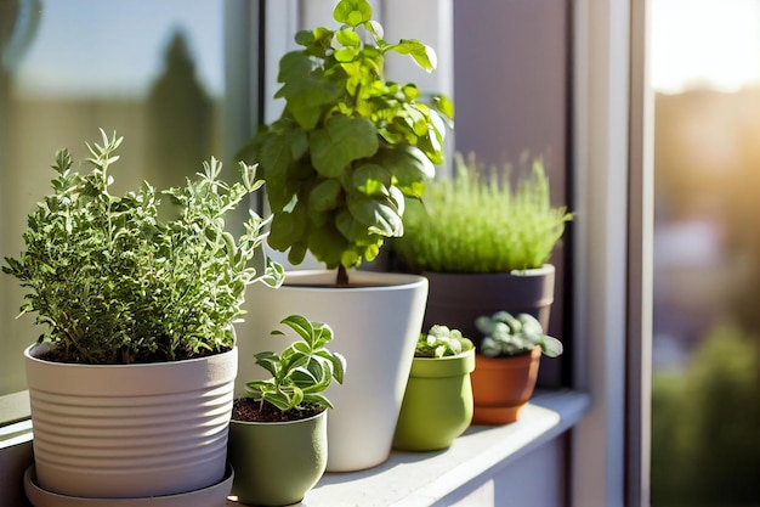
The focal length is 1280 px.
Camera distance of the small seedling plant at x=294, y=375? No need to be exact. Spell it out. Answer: Nine hundred six millimetres.
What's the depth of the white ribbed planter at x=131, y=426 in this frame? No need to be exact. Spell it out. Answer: Eight hundred one millimetres.
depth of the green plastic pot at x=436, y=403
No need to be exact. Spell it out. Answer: One thousand fifty-nine millimetres.
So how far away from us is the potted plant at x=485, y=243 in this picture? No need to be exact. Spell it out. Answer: One thousand one hundred ninety-nine millimetres.
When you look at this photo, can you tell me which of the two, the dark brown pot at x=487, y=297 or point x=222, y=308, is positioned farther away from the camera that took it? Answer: The dark brown pot at x=487, y=297.
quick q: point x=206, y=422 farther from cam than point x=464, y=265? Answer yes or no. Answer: No.
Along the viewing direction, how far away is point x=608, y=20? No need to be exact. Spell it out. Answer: One thousand three hundred forty-five millimetres.
